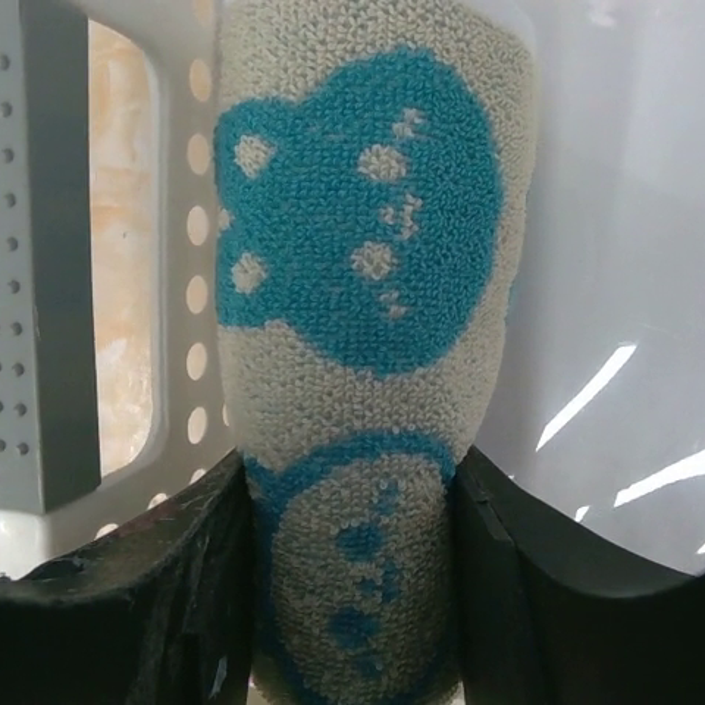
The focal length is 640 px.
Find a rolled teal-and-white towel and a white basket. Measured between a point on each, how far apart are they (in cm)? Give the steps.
Rolled teal-and-white towel: at (364, 294), depth: about 9.5 cm
White basket: at (33, 265), depth: about 9.9 cm
Offset across the image: about 5.2 cm
Depth offset = 9.9 - 9.5 = 0.4 cm
Distance = sqrt(offset across the image^2 + depth offset^2) = sqrt(5.2^2 + 0.4^2) = 5.2 cm
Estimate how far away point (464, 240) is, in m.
0.098
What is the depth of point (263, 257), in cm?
9.6
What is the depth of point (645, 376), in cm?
15.2
